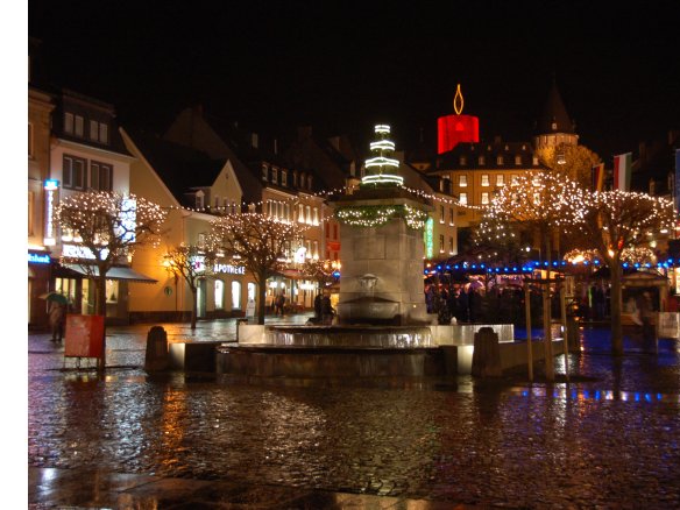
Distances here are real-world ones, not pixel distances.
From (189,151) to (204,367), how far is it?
5124 cm

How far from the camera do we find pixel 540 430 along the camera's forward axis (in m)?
11.5

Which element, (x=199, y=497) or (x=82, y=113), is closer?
(x=199, y=497)

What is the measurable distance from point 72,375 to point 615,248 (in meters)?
13.7

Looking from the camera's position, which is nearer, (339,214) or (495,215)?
(339,214)

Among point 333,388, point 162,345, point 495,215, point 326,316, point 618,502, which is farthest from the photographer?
point 495,215

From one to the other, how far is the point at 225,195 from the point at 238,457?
194ft

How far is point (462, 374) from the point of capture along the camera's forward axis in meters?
18.9

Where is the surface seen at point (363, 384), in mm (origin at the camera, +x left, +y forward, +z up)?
(-408, 17420, -2219)

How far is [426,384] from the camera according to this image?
17267mm

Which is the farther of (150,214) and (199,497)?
(150,214)

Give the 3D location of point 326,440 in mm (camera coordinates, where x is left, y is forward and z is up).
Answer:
(141, 10857, -1973)

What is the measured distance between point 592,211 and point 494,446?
29.3 meters

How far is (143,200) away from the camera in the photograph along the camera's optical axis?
48.9 meters

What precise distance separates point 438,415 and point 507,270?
111 ft

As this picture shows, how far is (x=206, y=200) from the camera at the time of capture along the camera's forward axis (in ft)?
216

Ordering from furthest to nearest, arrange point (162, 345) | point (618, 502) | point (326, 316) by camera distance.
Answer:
point (326, 316), point (162, 345), point (618, 502)

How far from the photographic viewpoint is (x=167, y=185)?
6311 cm

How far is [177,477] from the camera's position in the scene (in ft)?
29.0

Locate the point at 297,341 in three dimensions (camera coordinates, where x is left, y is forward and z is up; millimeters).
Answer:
(896, 21678, -1837)

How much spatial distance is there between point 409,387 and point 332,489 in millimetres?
8800

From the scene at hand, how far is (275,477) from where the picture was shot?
8723 mm

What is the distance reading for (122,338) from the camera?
37.5 m
